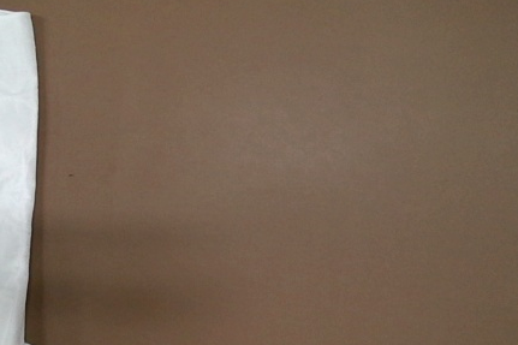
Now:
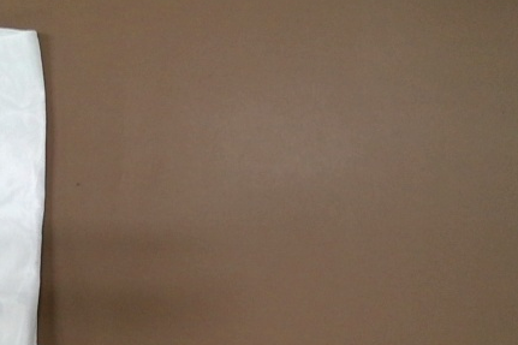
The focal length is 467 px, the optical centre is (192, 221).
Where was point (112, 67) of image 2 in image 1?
[109, 53]
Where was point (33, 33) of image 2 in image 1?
[26, 14]
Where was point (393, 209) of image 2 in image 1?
[399, 209]
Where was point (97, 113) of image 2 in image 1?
[92, 101]
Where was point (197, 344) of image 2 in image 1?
[191, 344]
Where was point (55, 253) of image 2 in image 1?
[46, 246]
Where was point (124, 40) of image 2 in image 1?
[122, 25]
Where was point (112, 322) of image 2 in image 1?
[103, 319]
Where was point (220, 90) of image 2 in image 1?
[221, 80]
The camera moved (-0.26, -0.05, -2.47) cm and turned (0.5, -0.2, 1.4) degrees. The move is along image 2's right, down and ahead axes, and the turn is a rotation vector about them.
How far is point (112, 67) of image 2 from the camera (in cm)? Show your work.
Match in image 1: (109, 53)
Lens distortion: small
Without the rotation = (109, 53) rotated by (-0.5, 0.2, -1.4) degrees = (107, 60)
Disparity in y = 60 − 67 = -7 px, too small to triangulate
Depth by eye ≈ 58.5 cm
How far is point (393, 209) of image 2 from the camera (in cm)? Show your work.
Match in image 1: (399, 209)
Lens distortion: small
Without the rotation = (399, 209) rotated by (-0.5, 0.2, -1.4) degrees = (401, 208)
Disparity in x = 401 − 393 = 8 px, too small to triangulate
Depth by eye ≈ 57.8 cm
